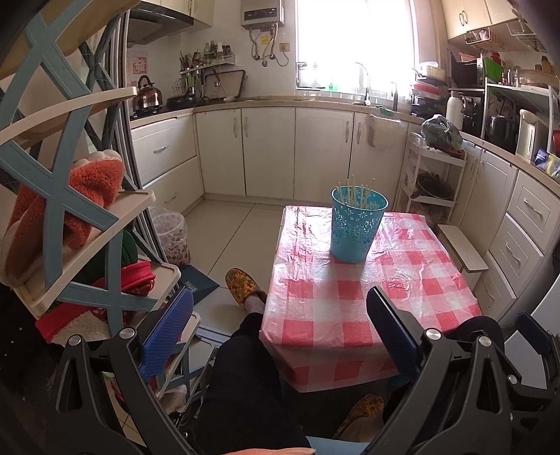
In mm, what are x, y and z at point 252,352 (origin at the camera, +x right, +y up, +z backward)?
(-51, -248, -373)

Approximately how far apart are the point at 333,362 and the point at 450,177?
4.673 feet

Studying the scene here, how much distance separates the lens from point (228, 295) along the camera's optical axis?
0.943m

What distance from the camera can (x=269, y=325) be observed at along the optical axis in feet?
1.180

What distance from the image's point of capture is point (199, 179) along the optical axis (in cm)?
159.4

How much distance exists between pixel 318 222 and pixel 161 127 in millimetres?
1090

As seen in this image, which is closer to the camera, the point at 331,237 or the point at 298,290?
the point at 298,290

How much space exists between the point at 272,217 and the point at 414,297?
1184 mm

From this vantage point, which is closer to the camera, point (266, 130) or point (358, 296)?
point (358, 296)

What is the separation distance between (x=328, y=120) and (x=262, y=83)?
83.6 centimetres

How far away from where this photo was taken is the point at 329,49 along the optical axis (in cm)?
134.1

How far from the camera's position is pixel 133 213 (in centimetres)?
25.0

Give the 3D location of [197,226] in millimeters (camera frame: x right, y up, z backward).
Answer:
(-563, 8, -1425)

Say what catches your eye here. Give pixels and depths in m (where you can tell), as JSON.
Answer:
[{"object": "blue-and-cream shelf rack", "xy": [63, 217]}, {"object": "flowered bag", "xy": [172, 235], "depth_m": 0.937}, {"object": "red-checked table", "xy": [350, 315], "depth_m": 0.378}, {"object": "teal cut-out bin", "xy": [358, 225], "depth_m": 0.439}]

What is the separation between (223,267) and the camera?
43.77 inches

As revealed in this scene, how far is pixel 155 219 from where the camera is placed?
3.337 feet

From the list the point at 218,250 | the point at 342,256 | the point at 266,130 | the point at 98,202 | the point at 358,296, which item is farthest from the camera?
the point at 266,130

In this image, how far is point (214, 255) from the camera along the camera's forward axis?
3.905 ft
